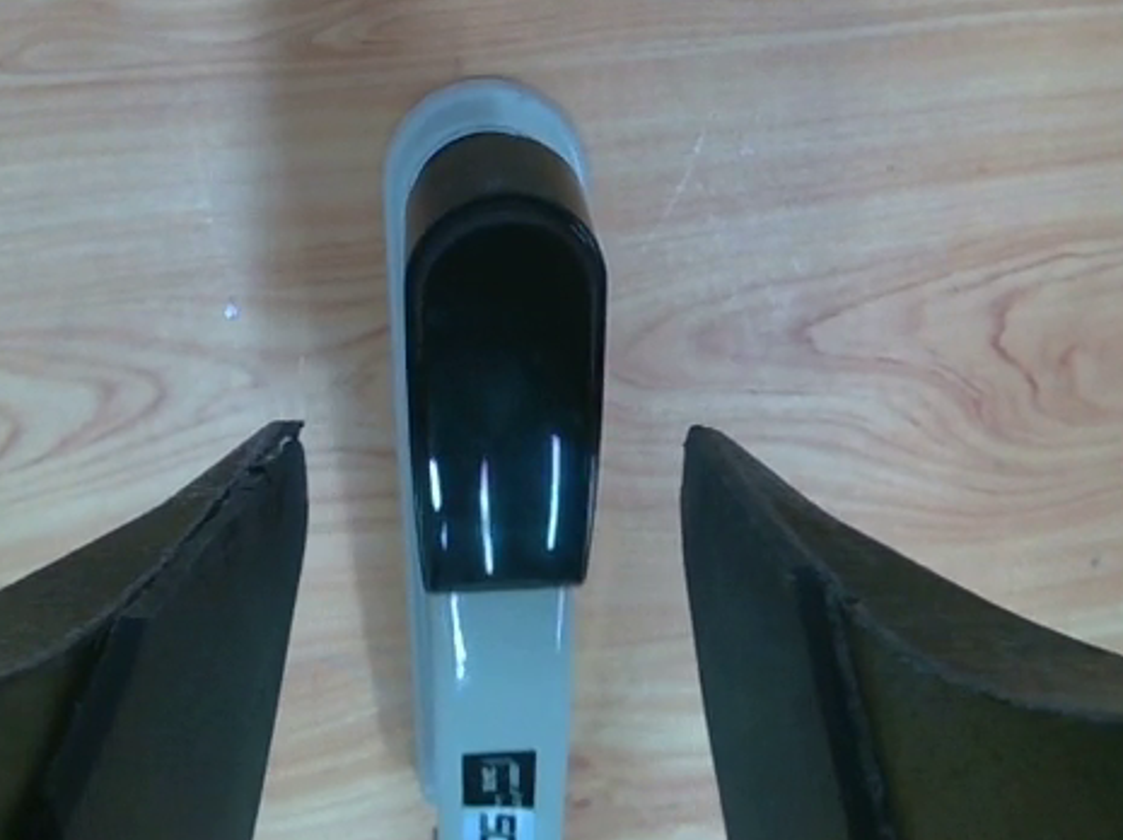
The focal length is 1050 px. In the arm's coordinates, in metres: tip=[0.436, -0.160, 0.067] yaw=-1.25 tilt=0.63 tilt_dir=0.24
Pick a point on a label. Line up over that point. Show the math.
Label: at (501, 824)
Where the gripper would land: (492, 443)
Error right in the picture ~ 0.003 m
Error up in the picture ~ -0.083 m
Picture right, in the arm's axes = (cos(yaw), sin(yaw)) = (cos(-1.25), sin(-1.25)) = (0.315, -0.949)
Picture up, in the arm's axes = (-sin(yaw), cos(yaw)) = (0.949, 0.315)
Move = error right * picture right + error up * picture up = 0.003 * (0.315, -0.949) + (-0.083) * (0.949, 0.315) = (-0.078, -0.029) m
Goal = tip + move = (0.436, -0.160) + (-0.078, -0.029) = (0.358, -0.189) m
Length of the move = sqrt((-0.078)**2 + (-0.029)**2) = 0.083 m
Already lined up (within 0.02 m)? 0.083 >= 0.02, so no
